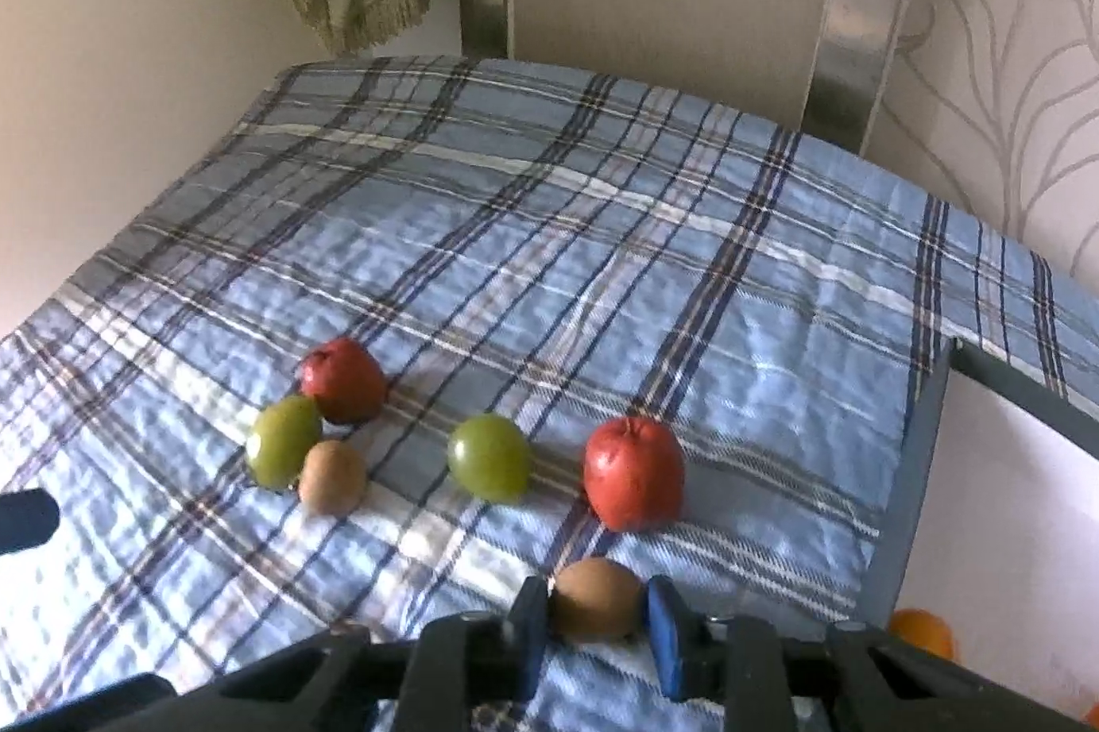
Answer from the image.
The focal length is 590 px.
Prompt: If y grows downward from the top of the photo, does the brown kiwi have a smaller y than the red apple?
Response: no

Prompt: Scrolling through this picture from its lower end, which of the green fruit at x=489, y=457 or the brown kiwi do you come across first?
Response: the brown kiwi

